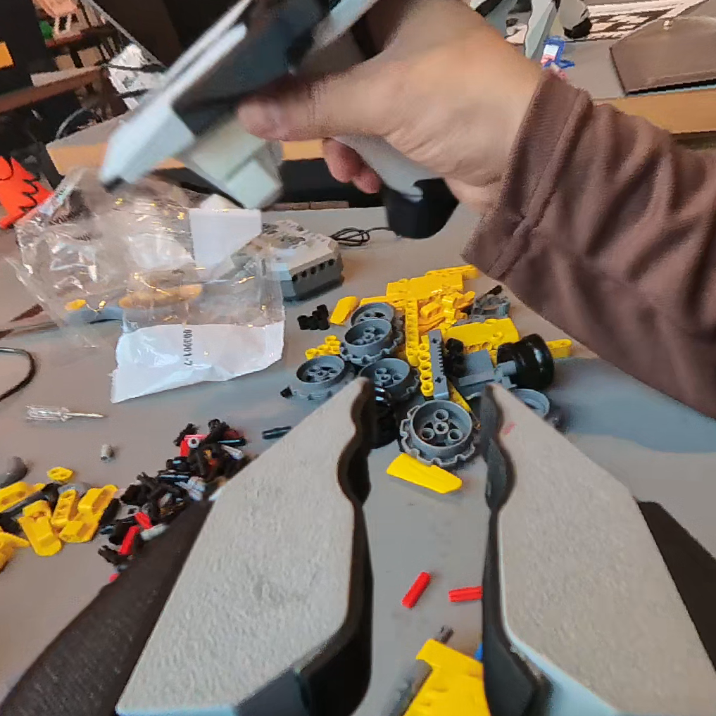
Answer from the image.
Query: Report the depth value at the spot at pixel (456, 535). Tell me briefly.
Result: Around 236 millimetres.
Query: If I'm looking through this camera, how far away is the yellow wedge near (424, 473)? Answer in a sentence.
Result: It's about 263 millimetres away.
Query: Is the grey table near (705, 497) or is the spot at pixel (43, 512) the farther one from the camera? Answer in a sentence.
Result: The spot at pixel (43, 512) is deeper.
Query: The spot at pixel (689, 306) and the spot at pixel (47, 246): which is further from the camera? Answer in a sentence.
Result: The farther one is the spot at pixel (47, 246).
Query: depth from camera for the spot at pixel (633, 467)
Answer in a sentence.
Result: The camera is 246 millimetres from the spot at pixel (633, 467).
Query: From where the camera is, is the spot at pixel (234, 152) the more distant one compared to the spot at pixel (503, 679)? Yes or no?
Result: Yes
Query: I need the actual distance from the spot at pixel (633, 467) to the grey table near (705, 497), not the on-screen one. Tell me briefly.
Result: Estimated: 34 millimetres.
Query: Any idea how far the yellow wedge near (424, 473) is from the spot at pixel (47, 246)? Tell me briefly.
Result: Somewhere around 336 millimetres.
